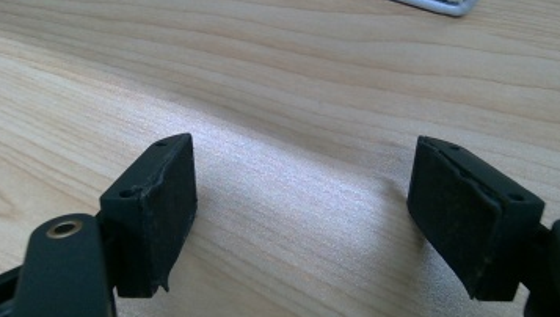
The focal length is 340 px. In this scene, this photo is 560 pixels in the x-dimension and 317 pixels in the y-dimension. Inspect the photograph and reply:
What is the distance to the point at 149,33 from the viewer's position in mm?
138

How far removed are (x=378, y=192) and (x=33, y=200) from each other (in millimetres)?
108

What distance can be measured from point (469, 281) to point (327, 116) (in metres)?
0.068

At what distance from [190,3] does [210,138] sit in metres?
0.070

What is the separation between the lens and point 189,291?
0.094 metres

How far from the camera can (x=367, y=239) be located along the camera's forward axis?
0.333 ft

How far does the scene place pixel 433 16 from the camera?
14.5cm

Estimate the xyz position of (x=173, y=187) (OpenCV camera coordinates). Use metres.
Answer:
(-0.023, 0.006, 0.074)

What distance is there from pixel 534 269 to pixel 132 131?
0.379 ft

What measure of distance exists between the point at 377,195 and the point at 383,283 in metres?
0.026

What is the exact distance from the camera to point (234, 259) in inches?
3.86

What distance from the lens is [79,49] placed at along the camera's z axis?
5.26 inches

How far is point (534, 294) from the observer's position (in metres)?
0.064

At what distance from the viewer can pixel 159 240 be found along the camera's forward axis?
0.221ft

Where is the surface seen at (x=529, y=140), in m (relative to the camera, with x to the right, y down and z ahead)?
(0.086, -0.006, 0.118)

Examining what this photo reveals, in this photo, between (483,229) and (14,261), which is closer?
(483,229)

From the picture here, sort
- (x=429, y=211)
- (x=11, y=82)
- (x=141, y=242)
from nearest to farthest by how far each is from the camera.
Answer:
(x=141, y=242) → (x=429, y=211) → (x=11, y=82)

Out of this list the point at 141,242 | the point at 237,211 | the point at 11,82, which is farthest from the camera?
the point at 11,82

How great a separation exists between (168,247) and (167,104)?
0.065 metres

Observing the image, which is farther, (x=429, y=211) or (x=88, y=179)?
(x=88, y=179)

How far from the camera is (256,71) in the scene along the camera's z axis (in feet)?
0.425

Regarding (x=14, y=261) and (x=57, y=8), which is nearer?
(x=14, y=261)

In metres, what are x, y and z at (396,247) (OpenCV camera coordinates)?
(0.034, 0.026, 0.101)
